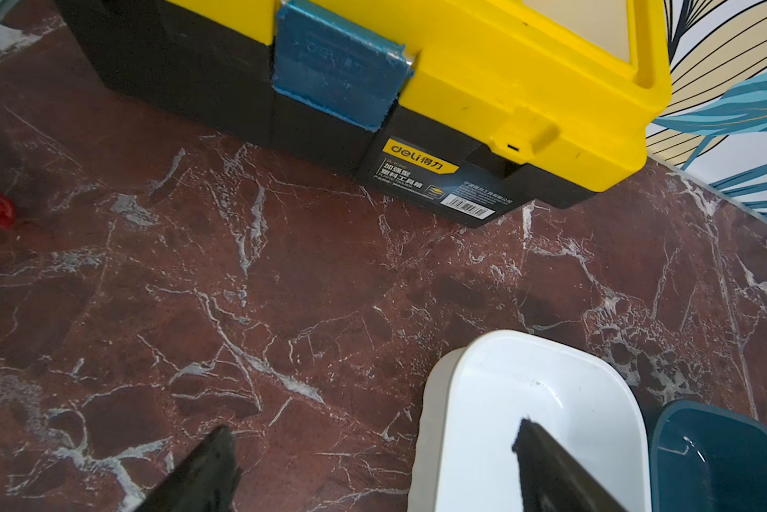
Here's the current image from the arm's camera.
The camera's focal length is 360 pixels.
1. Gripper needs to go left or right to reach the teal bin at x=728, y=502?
Right
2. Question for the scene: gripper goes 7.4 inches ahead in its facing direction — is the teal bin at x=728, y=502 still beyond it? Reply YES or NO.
NO
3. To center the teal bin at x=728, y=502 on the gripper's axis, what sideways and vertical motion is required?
Right 12.9 inches, down 10.5 inches
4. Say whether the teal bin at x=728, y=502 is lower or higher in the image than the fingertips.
Lower
